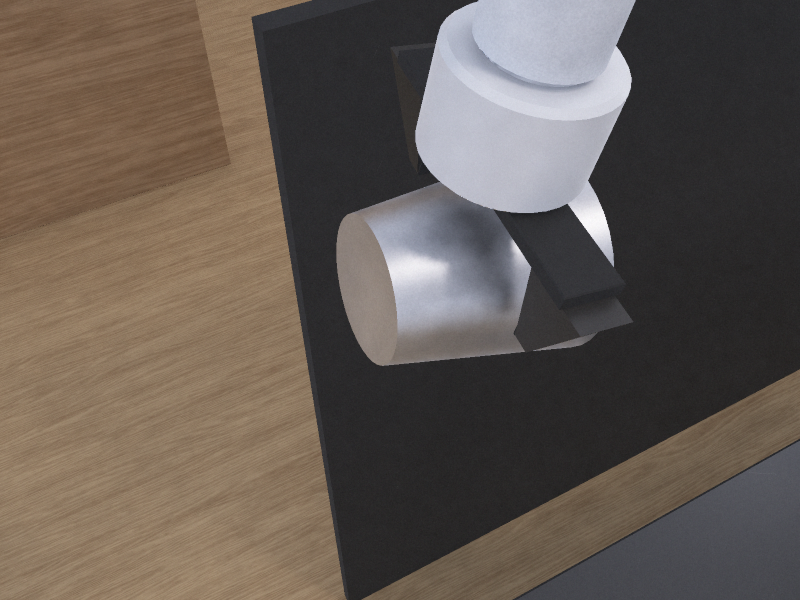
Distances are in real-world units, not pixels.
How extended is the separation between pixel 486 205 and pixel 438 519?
1.078 metres

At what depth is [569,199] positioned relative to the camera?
0.261m

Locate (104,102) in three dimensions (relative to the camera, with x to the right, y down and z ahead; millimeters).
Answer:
(-660, -441, 1775)

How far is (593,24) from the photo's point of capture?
0.215 metres

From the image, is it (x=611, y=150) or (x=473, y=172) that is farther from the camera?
(x=611, y=150)

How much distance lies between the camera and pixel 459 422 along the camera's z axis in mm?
1052

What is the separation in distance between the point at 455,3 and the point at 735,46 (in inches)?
13.59

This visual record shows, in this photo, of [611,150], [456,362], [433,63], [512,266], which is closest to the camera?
[433,63]

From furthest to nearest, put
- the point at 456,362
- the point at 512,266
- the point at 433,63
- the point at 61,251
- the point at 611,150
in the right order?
the point at 61,251, the point at 456,362, the point at 611,150, the point at 512,266, the point at 433,63

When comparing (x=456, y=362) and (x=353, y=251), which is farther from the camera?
(x=456, y=362)

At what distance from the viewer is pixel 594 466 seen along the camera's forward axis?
1.452 m

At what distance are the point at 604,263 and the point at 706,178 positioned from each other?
734mm

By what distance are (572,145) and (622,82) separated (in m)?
0.026

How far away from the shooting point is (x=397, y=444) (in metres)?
1.010

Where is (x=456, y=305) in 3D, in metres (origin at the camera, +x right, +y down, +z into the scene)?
(0.020, 0.002, 0.287)

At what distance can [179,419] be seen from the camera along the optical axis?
62.17 inches

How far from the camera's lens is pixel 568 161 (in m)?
0.242

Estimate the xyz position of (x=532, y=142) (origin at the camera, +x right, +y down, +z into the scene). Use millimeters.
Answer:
(39, -46, 233)

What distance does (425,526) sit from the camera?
1257mm

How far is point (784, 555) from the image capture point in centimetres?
62.2

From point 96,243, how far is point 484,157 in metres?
1.810

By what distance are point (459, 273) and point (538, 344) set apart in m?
0.039

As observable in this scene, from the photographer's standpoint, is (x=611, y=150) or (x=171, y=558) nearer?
(x=611, y=150)
